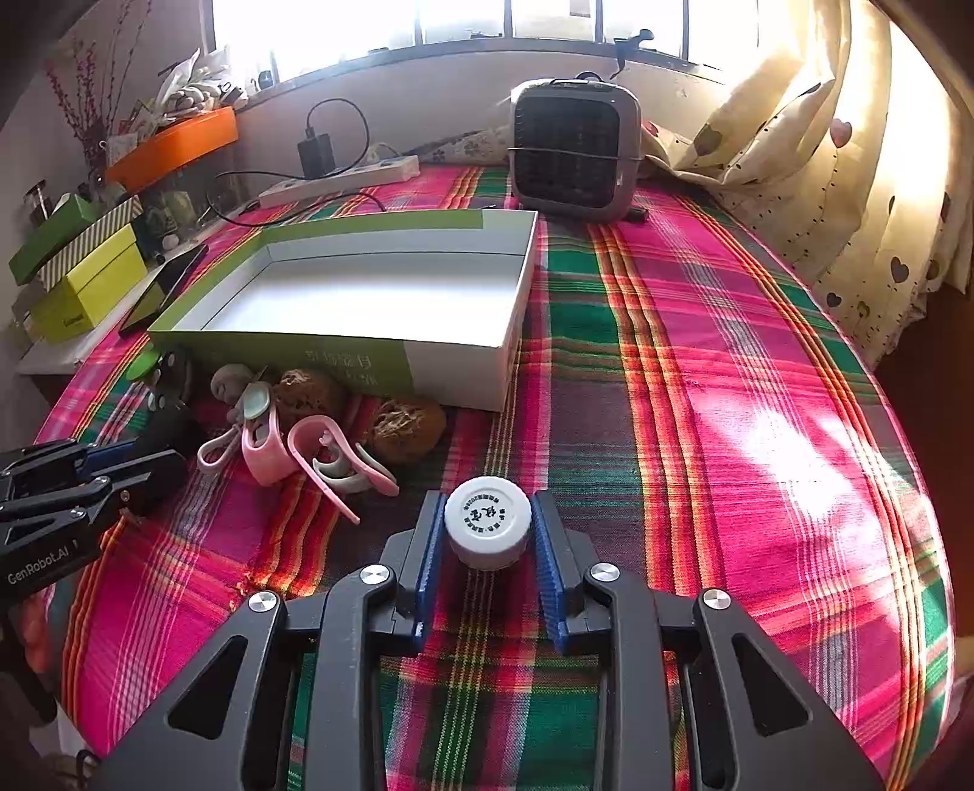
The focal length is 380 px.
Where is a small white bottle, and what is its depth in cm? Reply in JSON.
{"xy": [487, 521], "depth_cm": 10.8}
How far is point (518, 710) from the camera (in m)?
0.083
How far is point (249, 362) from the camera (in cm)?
16.8
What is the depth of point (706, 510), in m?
0.122
